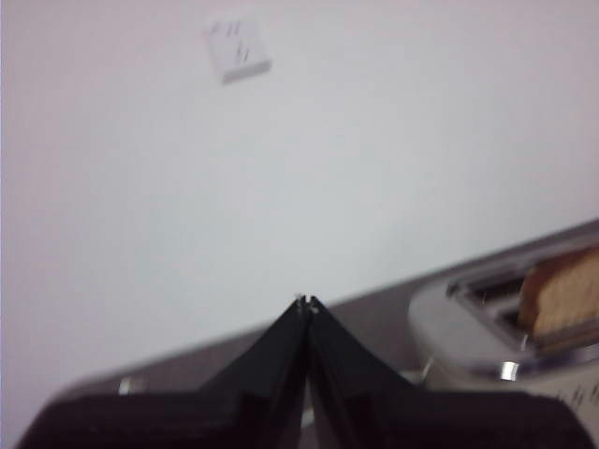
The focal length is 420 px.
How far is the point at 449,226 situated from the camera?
2.773 ft

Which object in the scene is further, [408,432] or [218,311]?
[218,311]

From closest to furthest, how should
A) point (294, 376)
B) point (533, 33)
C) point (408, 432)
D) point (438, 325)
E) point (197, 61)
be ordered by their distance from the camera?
point (408, 432) < point (294, 376) < point (438, 325) < point (197, 61) < point (533, 33)

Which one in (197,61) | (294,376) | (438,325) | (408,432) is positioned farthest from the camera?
(197,61)

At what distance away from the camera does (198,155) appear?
73.5 centimetres

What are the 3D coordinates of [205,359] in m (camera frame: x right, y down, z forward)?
(-0.178, 0.237, 0.749)

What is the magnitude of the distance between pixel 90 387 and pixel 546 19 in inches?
41.61

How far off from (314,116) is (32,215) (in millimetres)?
504

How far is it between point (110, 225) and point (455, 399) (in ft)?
2.51

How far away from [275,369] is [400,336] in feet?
2.03

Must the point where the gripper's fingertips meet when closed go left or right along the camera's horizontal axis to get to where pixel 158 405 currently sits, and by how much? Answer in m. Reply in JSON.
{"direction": "left", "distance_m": 0.019}

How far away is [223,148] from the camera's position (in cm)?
73.9

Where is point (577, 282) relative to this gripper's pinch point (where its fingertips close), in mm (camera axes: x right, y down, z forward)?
(188, 13, 164)

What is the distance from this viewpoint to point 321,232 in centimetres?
80.3

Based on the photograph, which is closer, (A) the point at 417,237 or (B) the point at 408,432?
(B) the point at 408,432

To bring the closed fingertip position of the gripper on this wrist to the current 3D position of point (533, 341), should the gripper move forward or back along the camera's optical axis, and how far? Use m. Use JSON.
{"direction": "forward", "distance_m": 0.171}

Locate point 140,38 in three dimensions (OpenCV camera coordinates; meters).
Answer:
(-0.264, -0.297, 0.681)

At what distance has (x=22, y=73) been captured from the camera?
66.2cm

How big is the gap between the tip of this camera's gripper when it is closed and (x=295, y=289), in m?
0.69

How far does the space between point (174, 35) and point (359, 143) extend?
35.8cm

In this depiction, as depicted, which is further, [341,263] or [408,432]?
[341,263]

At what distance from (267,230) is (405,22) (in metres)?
0.44

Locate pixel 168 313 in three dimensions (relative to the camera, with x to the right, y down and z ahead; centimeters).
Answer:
(-25.5, 16.4, 78.5)

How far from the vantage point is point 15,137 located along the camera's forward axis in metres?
0.68

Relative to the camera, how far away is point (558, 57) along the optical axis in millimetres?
795

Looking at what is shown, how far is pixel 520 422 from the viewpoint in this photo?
53 millimetres

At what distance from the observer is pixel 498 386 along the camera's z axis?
11.37 inches
